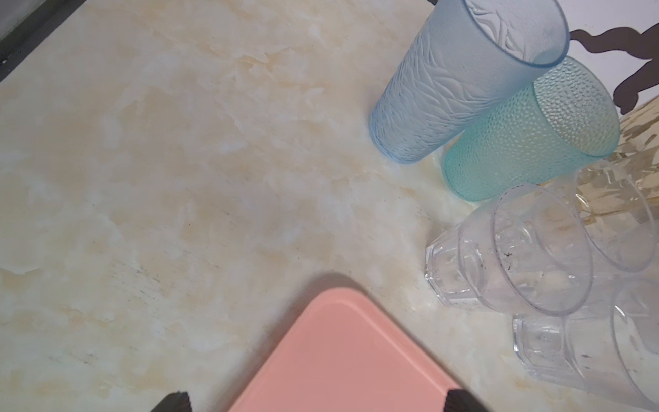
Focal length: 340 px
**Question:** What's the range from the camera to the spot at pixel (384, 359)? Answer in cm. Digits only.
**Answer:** 26.0

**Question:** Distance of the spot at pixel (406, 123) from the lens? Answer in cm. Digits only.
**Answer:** 27.8

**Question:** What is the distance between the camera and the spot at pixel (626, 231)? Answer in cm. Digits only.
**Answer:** 28.6

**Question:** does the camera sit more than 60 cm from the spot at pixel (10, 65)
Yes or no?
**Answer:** No.

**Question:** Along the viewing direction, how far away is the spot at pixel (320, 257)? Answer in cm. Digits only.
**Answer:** 27.0

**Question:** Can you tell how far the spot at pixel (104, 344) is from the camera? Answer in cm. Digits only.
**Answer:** 20.3

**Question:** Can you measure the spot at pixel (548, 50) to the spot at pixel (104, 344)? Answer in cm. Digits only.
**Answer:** 33.5

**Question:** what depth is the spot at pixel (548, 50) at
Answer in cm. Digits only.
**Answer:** 23.1

